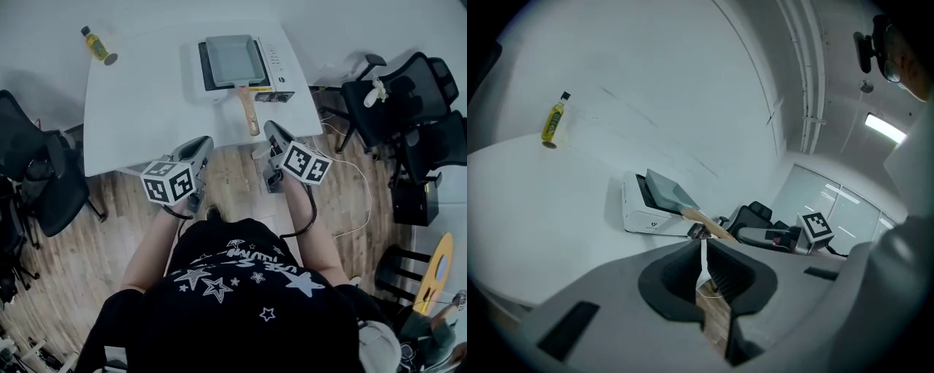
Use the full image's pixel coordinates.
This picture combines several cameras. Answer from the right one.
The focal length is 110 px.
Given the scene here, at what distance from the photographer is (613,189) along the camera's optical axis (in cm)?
33.7

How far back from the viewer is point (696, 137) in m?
0.733

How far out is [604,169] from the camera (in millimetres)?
408

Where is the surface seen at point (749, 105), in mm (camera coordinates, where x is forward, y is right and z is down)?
(879, 457, -778)

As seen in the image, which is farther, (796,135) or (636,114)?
(796,135)

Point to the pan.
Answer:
(667,193)

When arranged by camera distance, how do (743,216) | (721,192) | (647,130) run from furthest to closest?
(743,216) → (721,192) → (647,130)

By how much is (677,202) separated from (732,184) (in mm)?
1035

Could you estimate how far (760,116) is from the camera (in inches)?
41.23

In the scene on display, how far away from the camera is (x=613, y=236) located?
192mm

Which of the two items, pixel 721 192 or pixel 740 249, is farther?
pixel 721 192

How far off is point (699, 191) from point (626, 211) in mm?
770

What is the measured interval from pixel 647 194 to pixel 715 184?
0.806 metres

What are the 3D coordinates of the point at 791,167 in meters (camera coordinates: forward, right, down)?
(1.914, 1.892, -0.398)

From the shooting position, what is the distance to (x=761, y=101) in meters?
0.947

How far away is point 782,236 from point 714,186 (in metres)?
0.914

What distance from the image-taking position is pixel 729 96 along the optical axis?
714 millimetres

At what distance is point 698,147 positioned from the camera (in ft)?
2.540
